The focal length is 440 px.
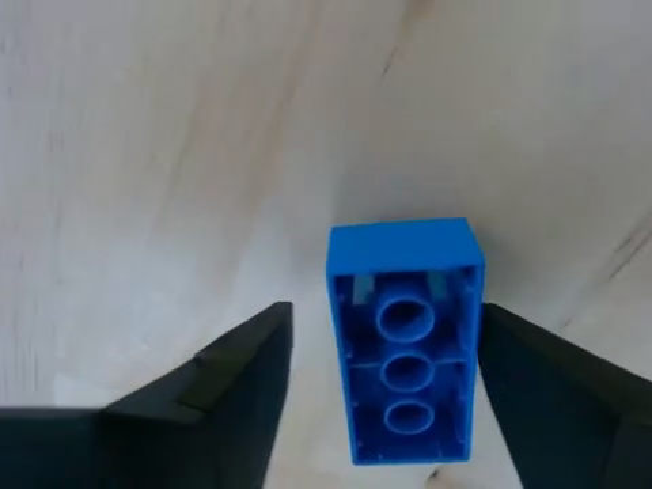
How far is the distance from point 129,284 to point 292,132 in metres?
0.07

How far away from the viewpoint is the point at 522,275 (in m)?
0.12

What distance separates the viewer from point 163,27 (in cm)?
9.6

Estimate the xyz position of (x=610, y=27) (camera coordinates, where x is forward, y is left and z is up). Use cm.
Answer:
(9.1, -6.1, 4.7)

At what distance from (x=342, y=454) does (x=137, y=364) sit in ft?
0.27

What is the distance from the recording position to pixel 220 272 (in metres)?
0.13

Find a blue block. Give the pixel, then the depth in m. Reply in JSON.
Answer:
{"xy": [405, 338], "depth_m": 0.092}

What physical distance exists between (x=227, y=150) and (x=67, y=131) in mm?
38

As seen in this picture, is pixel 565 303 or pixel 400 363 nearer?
pixel 400 363

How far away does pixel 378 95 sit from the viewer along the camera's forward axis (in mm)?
101

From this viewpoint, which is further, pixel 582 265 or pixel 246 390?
pixel 582 265

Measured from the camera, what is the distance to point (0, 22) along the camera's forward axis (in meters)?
0.10

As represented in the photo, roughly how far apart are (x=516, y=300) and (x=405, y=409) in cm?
4.8

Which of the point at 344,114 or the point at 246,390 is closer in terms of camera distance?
the point at 246,390

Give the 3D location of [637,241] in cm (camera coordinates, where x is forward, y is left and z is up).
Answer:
(11.6, -8.6, 0.1)

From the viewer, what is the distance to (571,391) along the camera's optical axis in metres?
0.07

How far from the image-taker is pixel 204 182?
114 mm

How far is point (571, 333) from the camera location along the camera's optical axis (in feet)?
0.43
